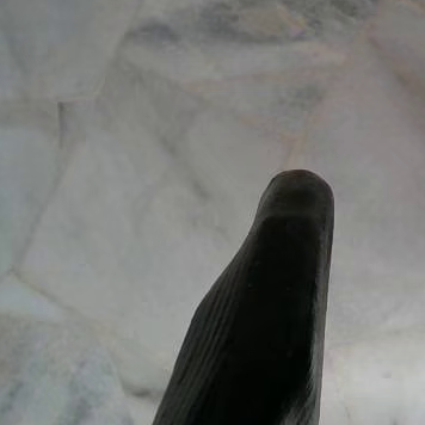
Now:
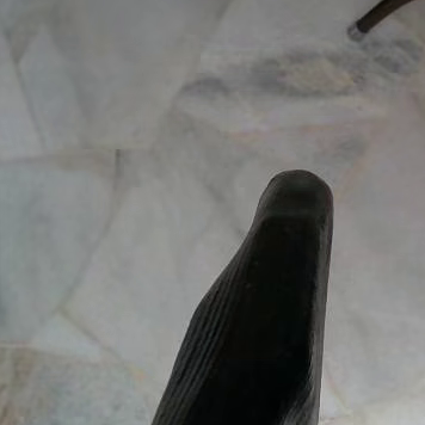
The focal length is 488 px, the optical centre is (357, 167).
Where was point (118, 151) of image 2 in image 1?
[61, 103]
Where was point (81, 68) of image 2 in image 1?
[10, 13]
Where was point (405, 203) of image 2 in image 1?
[365, 152]
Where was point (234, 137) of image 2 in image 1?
[185, 87]
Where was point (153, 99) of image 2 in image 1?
[94, 47]
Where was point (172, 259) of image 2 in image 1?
[128, 216]
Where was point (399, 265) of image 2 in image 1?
[360, 214]
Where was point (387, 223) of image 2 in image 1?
[347, 172]
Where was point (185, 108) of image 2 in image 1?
[131, 56]
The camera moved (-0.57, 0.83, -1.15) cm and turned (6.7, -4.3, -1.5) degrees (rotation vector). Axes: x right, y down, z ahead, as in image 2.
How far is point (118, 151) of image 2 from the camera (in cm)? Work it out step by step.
Match in image 1: (61, 103)
Lens distortion: small
Without the rotation = (61, 103) rotated by (-6.7, 4.3, 1.5) degrees = (112, 155)
Shift in x = 112 − 118 = -6 px, too small to triangulate
Depth by eye ≈ 80.5 cm
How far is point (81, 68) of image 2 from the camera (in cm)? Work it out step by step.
Match in image 1: (10, 13)
Lens distortion: small
Without the rotation = (10, 13) rotated by (-6.7, 4.3, 1.5) degrees = (74, 72)
Shift in x = 74 − 81 = -7 px, too small to triangulate
Depth by eye ≈ 84.7 cm
